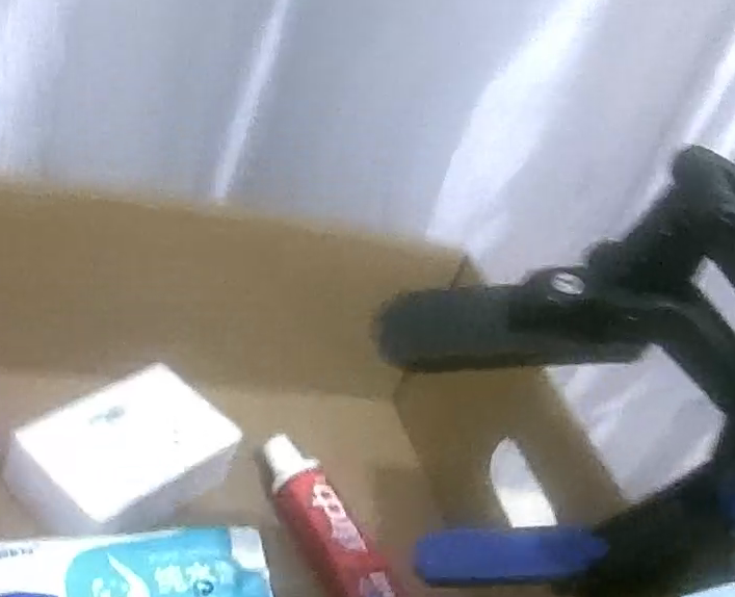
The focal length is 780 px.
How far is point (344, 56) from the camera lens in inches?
19.73

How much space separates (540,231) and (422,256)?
0.732ft

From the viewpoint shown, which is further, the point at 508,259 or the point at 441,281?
the point at 508,259

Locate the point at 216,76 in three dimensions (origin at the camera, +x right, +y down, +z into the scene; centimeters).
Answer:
(-9.0, -14.3, 47.4)

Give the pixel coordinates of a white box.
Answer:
(124,448)

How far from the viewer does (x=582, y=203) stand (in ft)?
2.069

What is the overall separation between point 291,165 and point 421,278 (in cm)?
14.3

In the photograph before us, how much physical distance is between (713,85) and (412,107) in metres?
0.280

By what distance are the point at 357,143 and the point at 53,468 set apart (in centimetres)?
32.8

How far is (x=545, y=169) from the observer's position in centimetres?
60.1

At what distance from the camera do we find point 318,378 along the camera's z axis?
440 millimetres

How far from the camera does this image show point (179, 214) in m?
0.376

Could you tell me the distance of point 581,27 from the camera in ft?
1.770

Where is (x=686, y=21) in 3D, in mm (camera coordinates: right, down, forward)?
(259, -229, 564)

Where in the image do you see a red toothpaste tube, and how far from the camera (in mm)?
[358,568], 338 mm

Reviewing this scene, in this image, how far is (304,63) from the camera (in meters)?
0.495

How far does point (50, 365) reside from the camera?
37.7cm

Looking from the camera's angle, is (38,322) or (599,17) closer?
(38,322)
